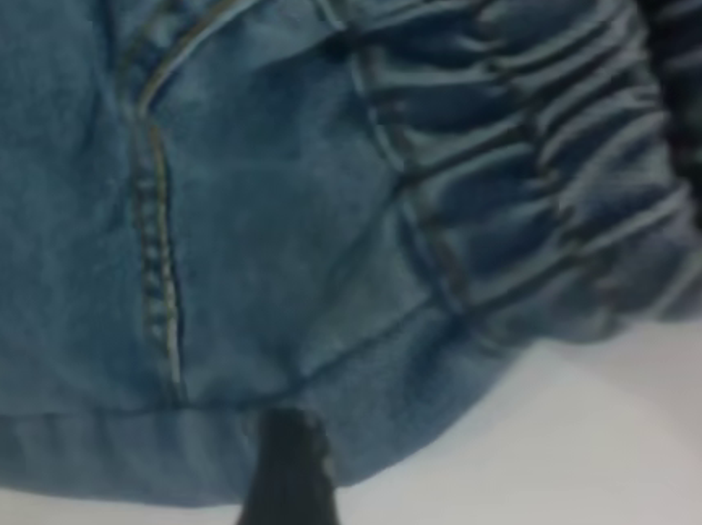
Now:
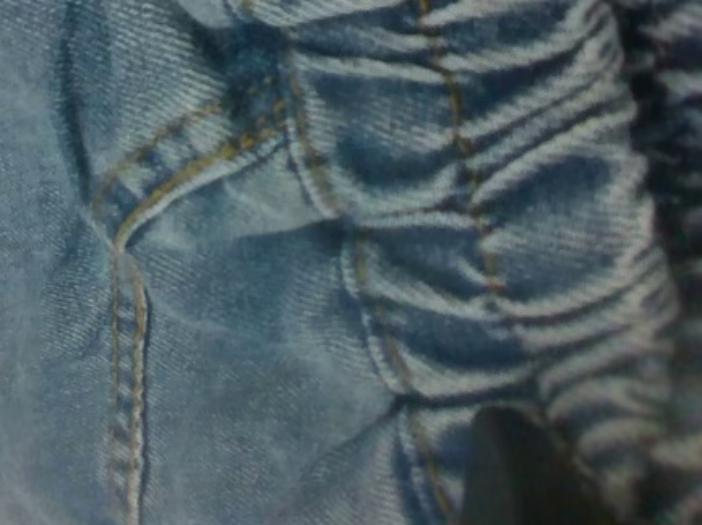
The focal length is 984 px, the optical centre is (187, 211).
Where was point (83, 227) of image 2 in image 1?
[100, 108]
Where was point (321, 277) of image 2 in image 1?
[334, 84]
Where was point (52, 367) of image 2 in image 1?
[80, 242]
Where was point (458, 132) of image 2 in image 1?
out of view
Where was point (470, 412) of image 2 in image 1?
[468, 165]
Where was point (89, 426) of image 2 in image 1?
[122, 288]
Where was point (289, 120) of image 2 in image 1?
out of view
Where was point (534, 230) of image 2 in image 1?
out of view
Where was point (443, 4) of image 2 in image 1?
out of view
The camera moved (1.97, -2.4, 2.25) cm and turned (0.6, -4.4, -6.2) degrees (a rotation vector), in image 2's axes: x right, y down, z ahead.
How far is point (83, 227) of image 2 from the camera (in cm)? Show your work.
In image 1: (100, 108)
Lens distortion: small
With the camera's turn undone = (100, 108) rotated by (-0.6, 4.4, 6.2) degrees = (187, 114)
Shift in y = 114 - 227 = -113 px
Pixels from centre = 114 - 211 = -97 px
Depth = (focal length * move down - pixels from centre * move ahead) / shift = (984 * (-2.4) - (-97) * 2.25) / (-113) = (-2361.6 - (-218.25)) / (-113) = -2143.35 / (-113) = 19.0 cm
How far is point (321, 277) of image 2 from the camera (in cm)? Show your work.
In image 1: (334, 84)
Lens distortion: small
With the camera's turn undone = (334, 84) rotated by (-0.6, 4.4, 6.2) degrees = (425, 114)
Shift in y = 114 - 277 = -163 px
Pixels from centre = 114 - 211 = -97 px
Depth = (focal length * move down - pixels from centre * move ahead) / shift = (984 * (-2.4) - (-97) * 2.25) / (-163) = (-2361.6 - (-218.25)) / (-163) = -2143.35 / (-163) = 13.1 cm
